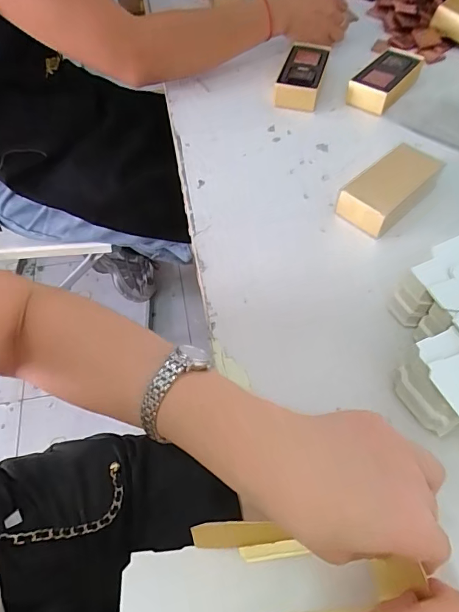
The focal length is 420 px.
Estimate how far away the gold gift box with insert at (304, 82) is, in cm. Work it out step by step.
Edge pixels: (308, 44), (291, 109)
True size ≈ 9.2 cm
Size in pixels = √((308 - 291)² + (109 - 44)²) = 67 px
Depth = focal length · true size / size in pixels = 420 · 9.2 / 67 = 57.7 cm
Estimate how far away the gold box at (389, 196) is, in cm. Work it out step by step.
Edge pixels: (350, 224), (425, 153)
True size ≈ 11.1 cm
Size in pixels = √((425 - 350)² + (224 - 153)²) = 103 px
Depth = focal length · true size / size in pixels = 420 · 11.1 / 103 = 45.3 cm
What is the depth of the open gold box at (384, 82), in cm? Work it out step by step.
Edge pixels: (355, 108), (411, 54)
True size ≈ 10.6 cm
Size in pixels = √((411 - 355)² + (108 - 54)²) = 78 px
Depth = focal length · true size / size in pixels = 420 · 10.6 / 78 = 57.1 cm
